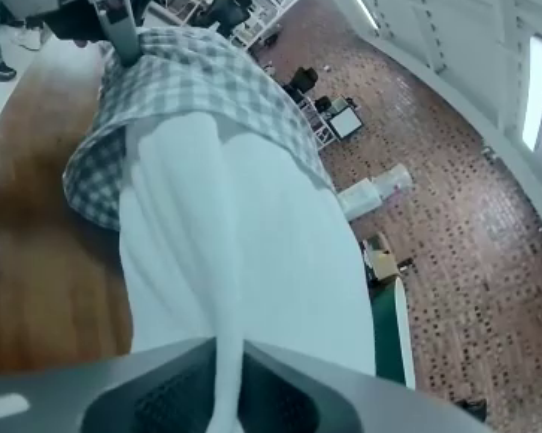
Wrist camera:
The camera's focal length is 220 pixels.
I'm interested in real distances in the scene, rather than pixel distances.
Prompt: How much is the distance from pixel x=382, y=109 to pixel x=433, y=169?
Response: ~133 cm.

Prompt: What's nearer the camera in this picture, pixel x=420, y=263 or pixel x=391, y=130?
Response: Pixel x=420, y=263.

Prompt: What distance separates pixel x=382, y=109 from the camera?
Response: ~340 cm.

